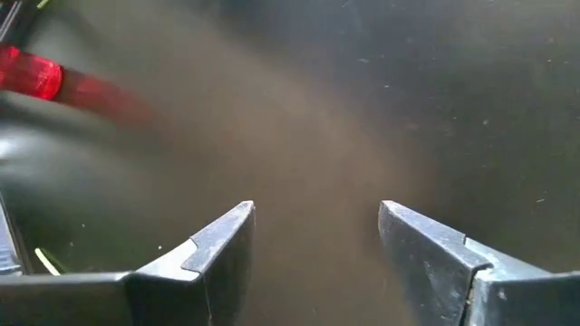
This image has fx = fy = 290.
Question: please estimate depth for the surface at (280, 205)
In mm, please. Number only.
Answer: 223

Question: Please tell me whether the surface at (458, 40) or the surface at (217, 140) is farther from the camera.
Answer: surface at (217, 140)

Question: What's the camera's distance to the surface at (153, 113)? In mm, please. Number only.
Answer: 294

